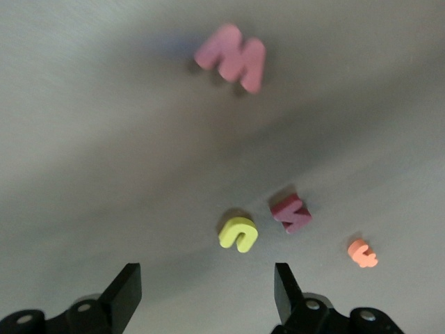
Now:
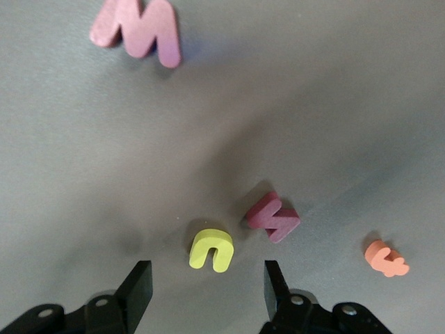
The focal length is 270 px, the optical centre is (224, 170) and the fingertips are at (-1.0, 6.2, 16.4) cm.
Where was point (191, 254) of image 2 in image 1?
[223, 236]
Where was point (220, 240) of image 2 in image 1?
[249, 227]
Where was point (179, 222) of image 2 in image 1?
[219, 209]
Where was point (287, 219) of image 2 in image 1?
[302, 216]
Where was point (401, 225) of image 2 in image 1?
[378, 228]
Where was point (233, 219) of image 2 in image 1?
[260, 211]
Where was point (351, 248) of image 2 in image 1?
[339, 243]
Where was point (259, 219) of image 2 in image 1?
[282, 214]
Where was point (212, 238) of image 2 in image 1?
[243, 225]
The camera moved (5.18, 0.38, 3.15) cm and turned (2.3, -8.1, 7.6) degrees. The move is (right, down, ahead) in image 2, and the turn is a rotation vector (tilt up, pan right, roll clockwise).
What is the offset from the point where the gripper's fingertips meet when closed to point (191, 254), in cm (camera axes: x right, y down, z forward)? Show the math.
Match in image 1: (223, 236)
Lens distortion: small
Without the rotation = (223, 236) rotated by (-2.3, 8.1, -7.6) degrees = (271, 245)
Shift in x = 271 - 191 = 80 px
Pixels from centre = 271 - 224 = 47 px
Depth = (focal length · move right - pixels from centre · move ahead) / shift = (270 · 5.18 - 47 · 3.15) / 80 = (1398.6 - 148.05) / 80 = 1250.55 / 80 = 15.6 cm
Right of the camera = (x - centre x) · depth / focal length = (191 - 224) · 15.6 / 270 = -1.9 cm
Down from the camera = (y - centre y) · depth / focal length = (254 - 170) · 15.6 / 270 = 4.9 cm
Offset = (right, down, depth) - fingertips = (-1.9, 4.9, 15.6) - (-1.0, 6.2, 16.4) = (-0.9, -1.3, -0.8) cm
Between the fingers? maybe
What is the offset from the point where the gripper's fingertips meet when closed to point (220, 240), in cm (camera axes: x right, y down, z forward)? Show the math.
Match in image 1: (249, 227)
Lens distortion: small
Without the rotation = (249, 227) rotated by (-2.3, 8.1, -7.6) degrees = (297, 233)
Shift in x = 297 - 220 = 77 px
Pixels from centre = 297 - 224 = 73 px
Depth = (focal length · move right - pixels from centre · move ahead) / shift = (270 · 5.18 - 73 · 3.15) / 77 = (1398.6 - 229.95) / 77 = 1168.65 / 77 = 15.2 cm
Right of the camera = (x - centre x) · depth / focal length = (220 - 224) · 15.2 / 270 = -0.2 cm
Down from the camera = (y - centre y) · depth / focal length = (240 - 170) · 15.2 / 270 = 3.9 cm
Offset = (right, down, depth) - fingertips = (-0.2, 3.9, 15.2) - (-1.0, 6.2, 16.4) = (0.8, -2.3, -1.2) cm
Between the fingers? no
